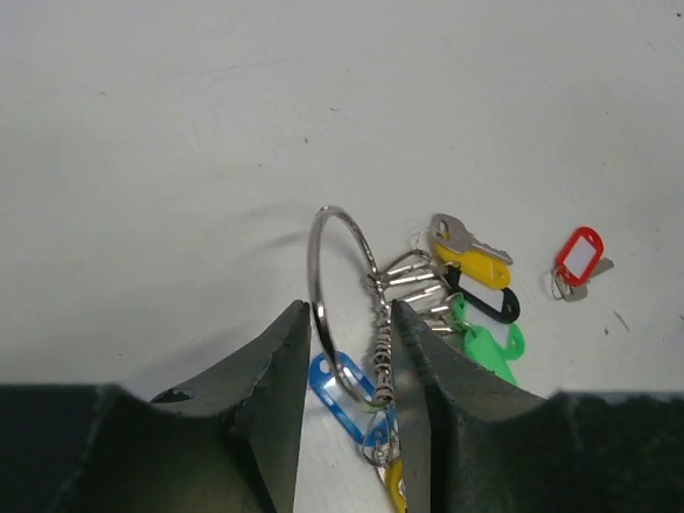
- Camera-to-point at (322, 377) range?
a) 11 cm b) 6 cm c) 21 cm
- c) 21 cm
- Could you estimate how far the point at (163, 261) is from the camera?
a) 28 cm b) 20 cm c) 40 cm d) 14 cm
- b) 20 cm
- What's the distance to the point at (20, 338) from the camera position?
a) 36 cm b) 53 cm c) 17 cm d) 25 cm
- c) 17 cm
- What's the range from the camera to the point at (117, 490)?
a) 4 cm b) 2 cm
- a) 4 cm
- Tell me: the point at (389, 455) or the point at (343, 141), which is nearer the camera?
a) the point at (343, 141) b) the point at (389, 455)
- b) the point at (389, 455)
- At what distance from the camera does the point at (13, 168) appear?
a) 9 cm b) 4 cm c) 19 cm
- c) 19 cm
